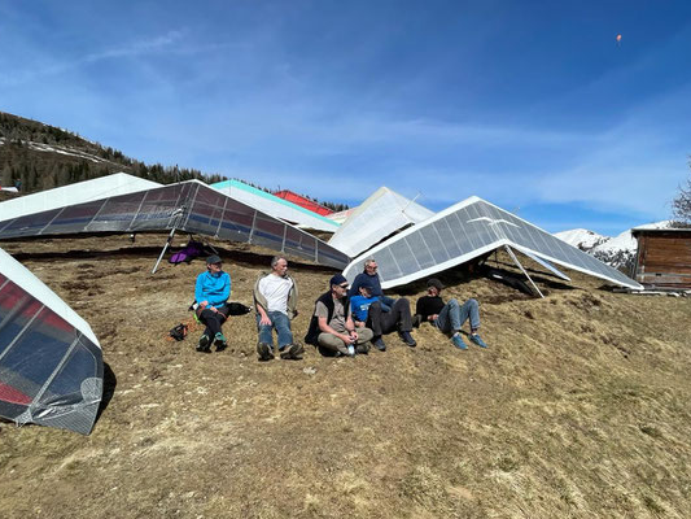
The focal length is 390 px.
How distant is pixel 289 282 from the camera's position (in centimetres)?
659

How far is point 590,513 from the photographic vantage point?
11.1ft

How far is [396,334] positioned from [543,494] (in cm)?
419

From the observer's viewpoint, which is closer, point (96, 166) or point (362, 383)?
point (362, 383)

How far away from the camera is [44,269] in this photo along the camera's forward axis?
34.9 feet

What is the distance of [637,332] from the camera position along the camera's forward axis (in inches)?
362

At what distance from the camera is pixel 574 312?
9.58m

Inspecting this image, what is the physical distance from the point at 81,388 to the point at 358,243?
12.0 metres

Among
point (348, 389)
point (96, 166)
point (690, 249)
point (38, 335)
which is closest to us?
point (38, 335)

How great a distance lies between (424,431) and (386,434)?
0.44 m

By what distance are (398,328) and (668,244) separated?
11.9 metres

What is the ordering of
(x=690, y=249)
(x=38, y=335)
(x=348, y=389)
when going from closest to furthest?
(x=38, y=335), (x=348, y=389), (x=690, y=249)

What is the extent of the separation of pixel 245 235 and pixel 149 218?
272cm

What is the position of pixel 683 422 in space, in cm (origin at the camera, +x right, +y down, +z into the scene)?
(467, 225, 538)

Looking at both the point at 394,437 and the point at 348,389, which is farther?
the point at 348,389

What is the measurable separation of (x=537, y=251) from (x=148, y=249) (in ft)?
43.1

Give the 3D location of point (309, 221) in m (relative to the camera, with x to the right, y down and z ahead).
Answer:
(-2.60, -2.74, 28.10)

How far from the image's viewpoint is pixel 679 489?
13.0ft

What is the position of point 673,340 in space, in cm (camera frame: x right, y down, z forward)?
(761, 188, 905)

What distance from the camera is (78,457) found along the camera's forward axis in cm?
345

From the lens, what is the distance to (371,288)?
23.0 ft

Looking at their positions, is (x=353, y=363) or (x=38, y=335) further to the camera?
(x=353, y=363)

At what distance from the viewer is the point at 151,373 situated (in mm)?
5205
